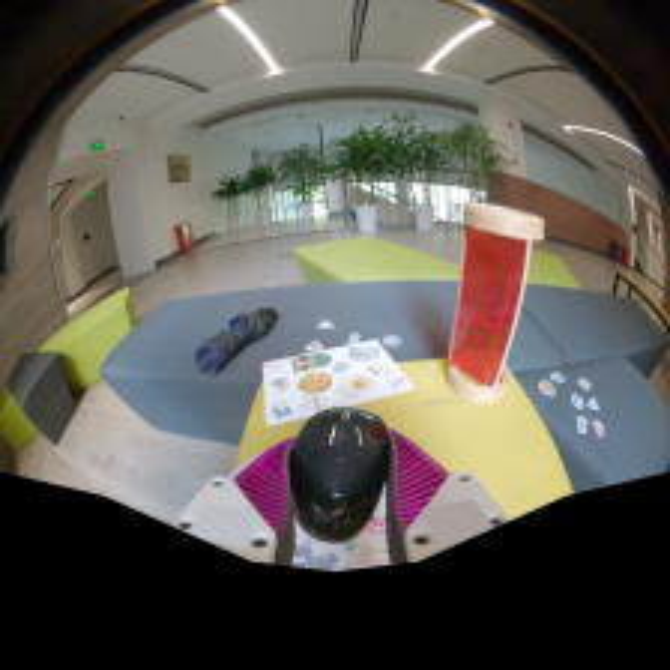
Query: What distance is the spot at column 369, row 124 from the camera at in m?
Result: About 4.60 meters.
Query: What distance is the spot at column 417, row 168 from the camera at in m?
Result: About 3.32 meters.
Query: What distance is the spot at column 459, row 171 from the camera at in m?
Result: About 3.29 meters.
